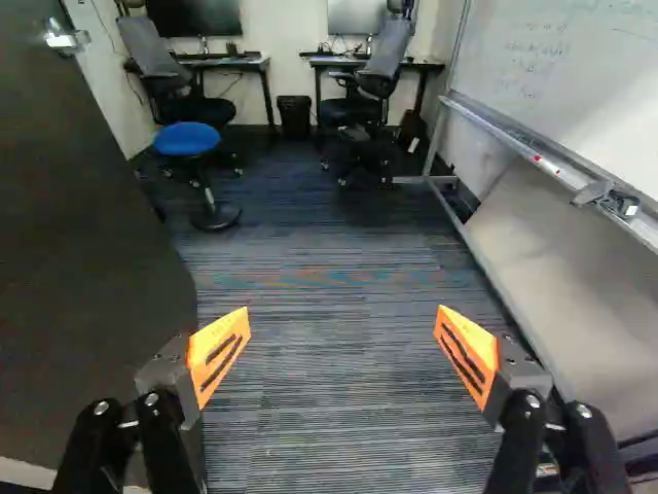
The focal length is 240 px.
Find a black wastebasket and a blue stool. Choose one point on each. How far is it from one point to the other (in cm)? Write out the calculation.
Black wastebasket: at (293, 107), depth: about 261.5 cm
Blue stool: at (186, 143), depth: about 121.6 cm
Difference across the image: about 107.6 cm
Depth difference = 261.5 - 121.6 = 139.9 cm
Straight-line distance = sqrt(difference across the image^2 + depth difference^2) = sqrt(107.6^2 + 139.9^2) = 176.5 cm
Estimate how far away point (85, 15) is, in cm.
165.6
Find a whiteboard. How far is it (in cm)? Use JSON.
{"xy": [568, 67], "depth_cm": 77.2}
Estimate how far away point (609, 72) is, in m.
0.649
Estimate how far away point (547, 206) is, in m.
1.034
